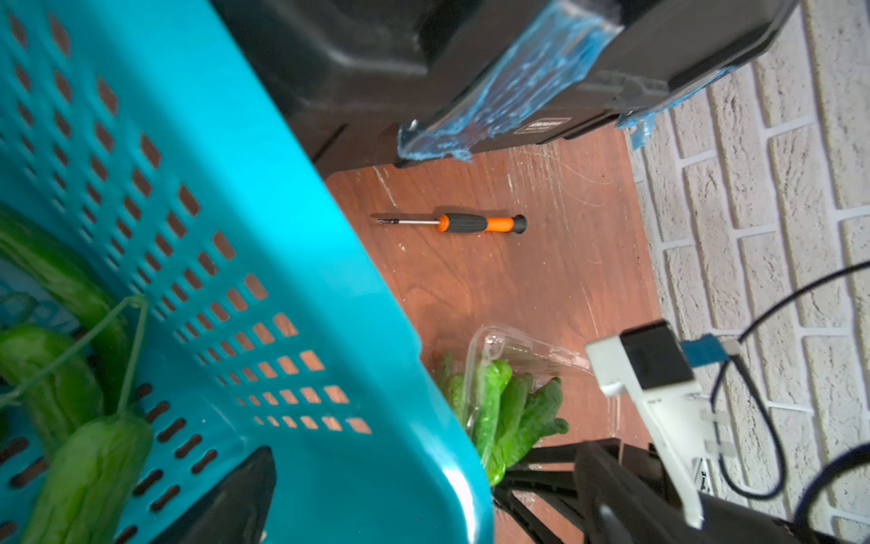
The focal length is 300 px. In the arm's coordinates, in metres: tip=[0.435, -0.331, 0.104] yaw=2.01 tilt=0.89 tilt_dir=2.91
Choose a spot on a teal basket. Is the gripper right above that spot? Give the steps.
Teal basket: at (155, 163)
Going straight down, the gripper lands at: (431, 448)
Error right in the image ≈ -0.074 m
Error up in the image ≈ 0.067 m
Image right, in the arm's axes = (cos(yaw), sin(yaw)) = (cos(2.01), sin(2.01)) = (-0.425, 0.905)
Image up, in the arm's axes = (-sin(yaw), cos(yaw)) = (-0.905, -0.425)
Move = error right × image right + error up × image up = -0.074 × (-0.425, 0.905) + 0.067 × (-0.905, -0.425) = (-0.029, -0.095) m
New position = tip + move = (0.435, -0.331) + (-0.029, -0.095) = (0.406, -0.426) m
Length of the move = √((-0.029)² + (-0.095)²) = 0.099 m
Lined up (within 0.02 m)? 0.099 ≥ 0.02, so no
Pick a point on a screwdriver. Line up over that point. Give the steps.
Screwdriver: at (466, 223)
Going straight down, the gripper lands at: (431, 448)
Error right in the image ≈ 0.092 m
Error up in the image ≈ 0.111 m
Image right, in the arm's axes = (cos(yaw), sin(yaw)) = (cos(2.01), sin(2.01)) = (-0.425, 0.905)
Image up, in the arm's axes = (-sin(yaw), cos(yaw)) = (-0.905, -0.425)
Move = error right × image right + error up × image up = 0.092 × (-0.425, 0.905) + 0.111 × (-0.905, -0.425) = (-0.140, 0.036) m
New position = tip + move = (0.435, -0.331) + (-0.140, 0.036) = (0.295, -0.295) m
Length of the move = √((-0.140)² + 0.036²) = 0.145 m
Already lined up (within 0.02 m)? 0.145 ≥ 0.02, so no
